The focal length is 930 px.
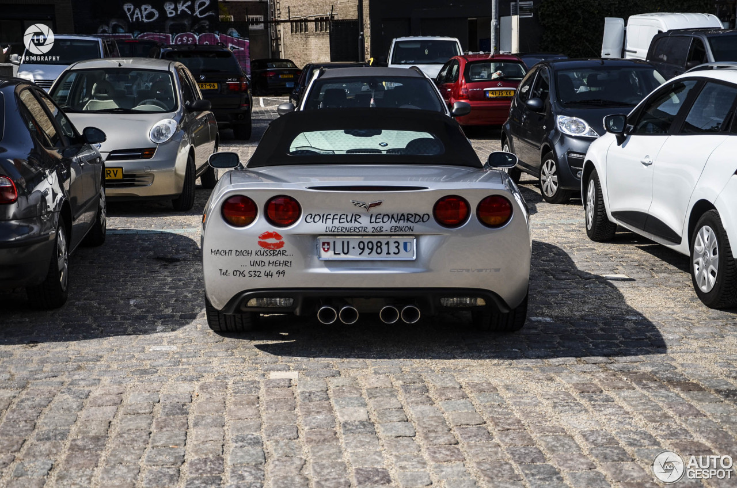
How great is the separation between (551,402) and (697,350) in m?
1.38

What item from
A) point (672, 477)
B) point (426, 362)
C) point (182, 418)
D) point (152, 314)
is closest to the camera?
point (672, 477)

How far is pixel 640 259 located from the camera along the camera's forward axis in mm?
8047

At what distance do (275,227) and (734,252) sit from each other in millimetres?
2956

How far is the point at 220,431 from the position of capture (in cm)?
409

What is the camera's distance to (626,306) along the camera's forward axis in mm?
6449

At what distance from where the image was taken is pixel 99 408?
439 cm

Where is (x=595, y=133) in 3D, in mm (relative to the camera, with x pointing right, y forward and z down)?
(2610, 10734, -1267)

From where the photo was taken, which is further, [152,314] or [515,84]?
[515,84]

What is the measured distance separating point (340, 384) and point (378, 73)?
6.09m

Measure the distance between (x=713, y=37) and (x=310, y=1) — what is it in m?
34.4

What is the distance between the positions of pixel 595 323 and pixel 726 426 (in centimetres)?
190

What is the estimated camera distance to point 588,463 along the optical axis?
3746mm

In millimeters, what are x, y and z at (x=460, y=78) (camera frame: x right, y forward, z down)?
(1815, 18344, -3250)

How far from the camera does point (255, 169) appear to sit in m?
5.55

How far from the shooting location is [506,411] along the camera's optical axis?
4359mm

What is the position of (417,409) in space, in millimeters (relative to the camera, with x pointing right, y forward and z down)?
(231, 4375, 775)

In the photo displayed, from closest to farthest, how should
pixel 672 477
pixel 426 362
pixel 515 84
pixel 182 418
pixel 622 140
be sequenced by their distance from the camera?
1. pixel 672 477
2. pixel 182 418
3. pixel 426 362
4. pixel 622 140
5. pixel 515 84

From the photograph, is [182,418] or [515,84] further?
[515,84]

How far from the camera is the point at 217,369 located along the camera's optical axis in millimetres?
5012

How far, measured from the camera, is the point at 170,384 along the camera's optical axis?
477 cm

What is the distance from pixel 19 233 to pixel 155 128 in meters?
4.82

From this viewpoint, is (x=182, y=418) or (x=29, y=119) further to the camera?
(x=29, y=119)
